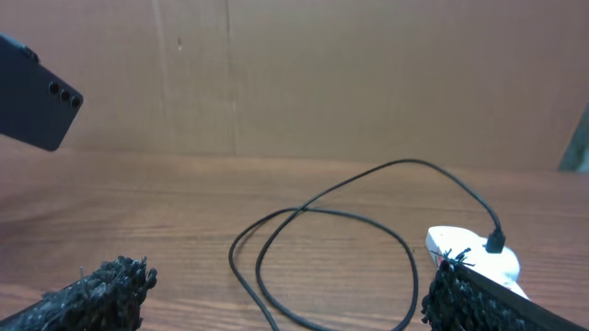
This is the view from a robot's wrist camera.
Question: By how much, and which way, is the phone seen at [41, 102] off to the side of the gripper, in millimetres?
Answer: 256 mm to the left

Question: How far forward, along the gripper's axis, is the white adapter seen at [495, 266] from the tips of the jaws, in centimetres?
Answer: 14.5 cm

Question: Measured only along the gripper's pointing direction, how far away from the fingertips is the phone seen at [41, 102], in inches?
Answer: 8.9 in

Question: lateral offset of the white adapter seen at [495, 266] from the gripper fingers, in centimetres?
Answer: 19.2 cm to the right

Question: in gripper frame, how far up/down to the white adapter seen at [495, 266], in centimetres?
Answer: 13.3 cm down

